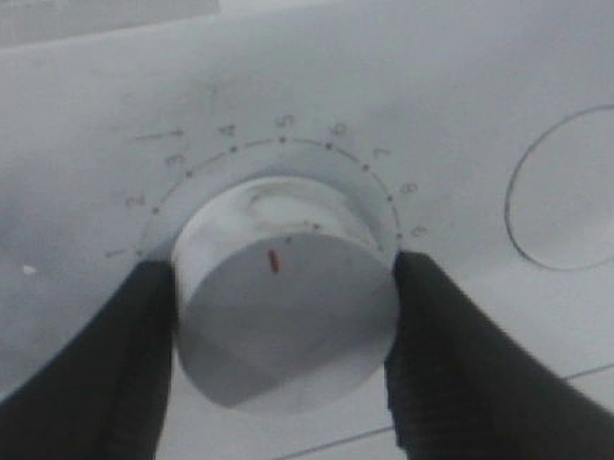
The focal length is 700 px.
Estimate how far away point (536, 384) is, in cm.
8.3
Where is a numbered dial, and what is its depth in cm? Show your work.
Pixel: (288, 330)
Edge pixels: (277, 175), (293, 411)
Size in the image = sqrt((293 - 277)**2 + (411 - 175)**2) = 237 px
Actual size ~ 3.8 cm
Distance from the camera = focal length * actual size / size in the image = 700 * 3.8 / 237 = 11.2 cm
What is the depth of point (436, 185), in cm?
12.6
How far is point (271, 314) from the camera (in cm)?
10.5
